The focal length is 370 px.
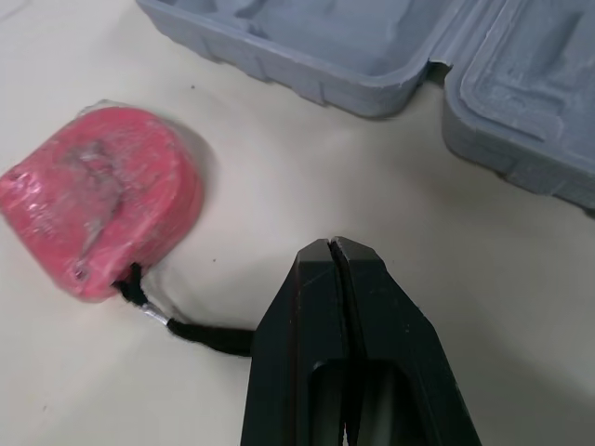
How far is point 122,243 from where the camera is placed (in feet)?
0.355

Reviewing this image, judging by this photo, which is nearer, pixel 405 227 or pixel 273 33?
pixel 405 227

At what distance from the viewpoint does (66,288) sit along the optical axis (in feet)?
0.354

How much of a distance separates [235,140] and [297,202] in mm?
34

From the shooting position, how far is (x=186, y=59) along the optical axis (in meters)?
0.152

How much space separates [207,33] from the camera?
13.4 centimetres

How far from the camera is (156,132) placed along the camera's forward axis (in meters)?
0.119

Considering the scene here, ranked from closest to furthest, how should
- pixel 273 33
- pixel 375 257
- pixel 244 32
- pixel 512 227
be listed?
pixel 375 257
pixel 512 227
pixel 244 32
pixel 273 33

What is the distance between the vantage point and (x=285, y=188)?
0.121 m

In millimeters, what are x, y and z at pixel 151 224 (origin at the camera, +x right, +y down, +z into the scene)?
(-44, 1, 109)

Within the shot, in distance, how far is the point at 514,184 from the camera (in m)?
0.109

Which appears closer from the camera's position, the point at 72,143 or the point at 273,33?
the point at 72,143

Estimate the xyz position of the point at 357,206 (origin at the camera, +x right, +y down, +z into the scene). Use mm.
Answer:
(18, -5, 114)

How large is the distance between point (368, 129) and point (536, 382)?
3.42 inches

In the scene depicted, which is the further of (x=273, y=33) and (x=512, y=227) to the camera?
(x=273, y=33)

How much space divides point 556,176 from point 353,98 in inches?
2.48

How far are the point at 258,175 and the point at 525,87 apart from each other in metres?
0.089

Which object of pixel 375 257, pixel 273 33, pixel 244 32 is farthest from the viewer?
pixel 273 33

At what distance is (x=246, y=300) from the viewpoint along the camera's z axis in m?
0.108

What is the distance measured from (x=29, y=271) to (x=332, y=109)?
4.67 inches

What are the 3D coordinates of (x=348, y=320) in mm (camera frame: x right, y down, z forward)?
(9, 18, 67)

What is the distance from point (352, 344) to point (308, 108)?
0.307ft

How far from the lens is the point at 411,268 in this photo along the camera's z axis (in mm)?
104
